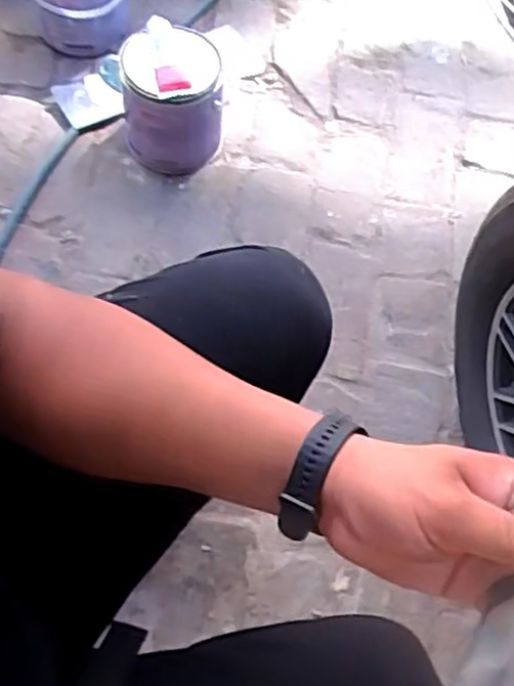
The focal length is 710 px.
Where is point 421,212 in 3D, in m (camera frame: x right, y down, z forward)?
(0.277, -0.219, 1.178)

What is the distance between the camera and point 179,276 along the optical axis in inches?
21.59

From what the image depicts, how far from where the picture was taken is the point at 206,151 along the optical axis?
3.665 ft

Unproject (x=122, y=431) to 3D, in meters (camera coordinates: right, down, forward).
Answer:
(-0.080, 0.053, 0.427)

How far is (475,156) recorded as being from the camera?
123.8cm

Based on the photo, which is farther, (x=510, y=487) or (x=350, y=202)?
(x=350, y=202)

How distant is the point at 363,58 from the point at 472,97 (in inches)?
8.43

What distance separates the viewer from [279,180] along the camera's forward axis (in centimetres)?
118.3

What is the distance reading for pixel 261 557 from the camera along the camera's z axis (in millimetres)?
929

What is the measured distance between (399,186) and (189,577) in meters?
0.71

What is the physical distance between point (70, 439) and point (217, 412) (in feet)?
0.33

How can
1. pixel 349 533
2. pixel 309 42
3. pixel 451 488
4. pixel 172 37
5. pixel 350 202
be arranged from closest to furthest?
pixel 451 488 → pixel 349 533 → pixel 172 37 → pixel 350 202 → pixel 309 42

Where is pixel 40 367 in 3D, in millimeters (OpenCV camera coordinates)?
(-131, 15, 434)

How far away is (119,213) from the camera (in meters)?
1.13

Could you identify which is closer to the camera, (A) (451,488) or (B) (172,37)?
(A) (451,488)

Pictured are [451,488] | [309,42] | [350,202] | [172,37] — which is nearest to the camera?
[451,488]

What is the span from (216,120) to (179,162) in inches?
3.81

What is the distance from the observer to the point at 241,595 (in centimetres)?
90.8

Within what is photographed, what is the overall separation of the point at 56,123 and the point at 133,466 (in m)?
0.91

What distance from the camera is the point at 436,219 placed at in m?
1.18

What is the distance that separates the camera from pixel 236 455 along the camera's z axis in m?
0.41

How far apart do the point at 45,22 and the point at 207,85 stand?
0.41 meters
